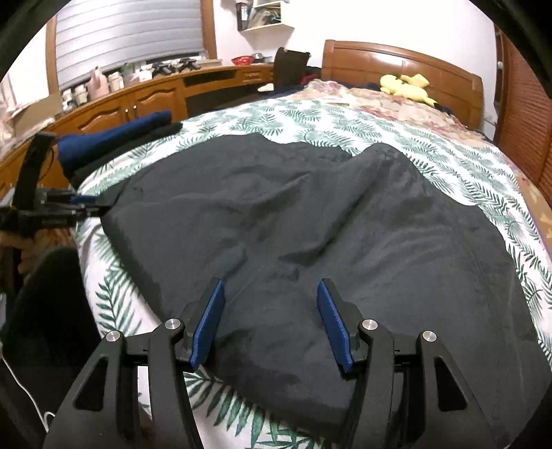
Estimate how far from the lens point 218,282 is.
10.6 centimeters
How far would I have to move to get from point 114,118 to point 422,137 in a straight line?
139.1 centimeters
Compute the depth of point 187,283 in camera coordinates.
12.8 centimeters
